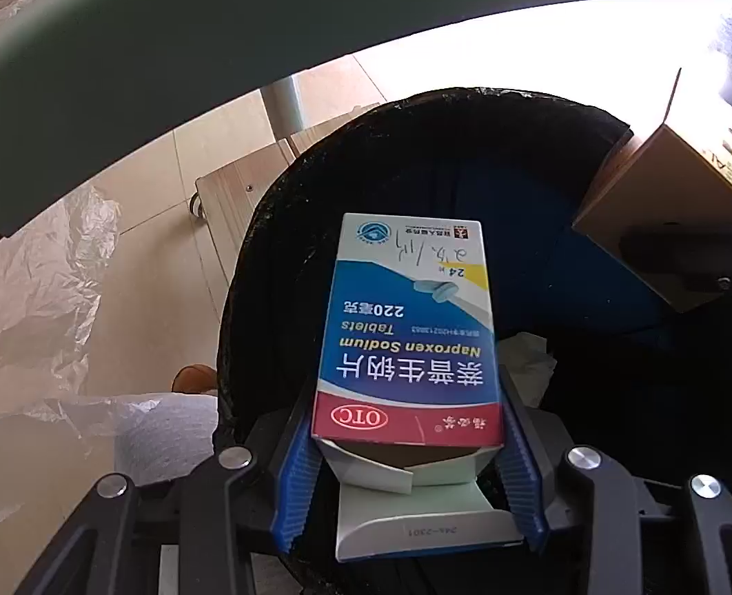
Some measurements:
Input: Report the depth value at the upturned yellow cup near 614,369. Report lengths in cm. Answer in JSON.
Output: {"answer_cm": null}
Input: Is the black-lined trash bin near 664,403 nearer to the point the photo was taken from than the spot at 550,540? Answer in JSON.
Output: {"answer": false}
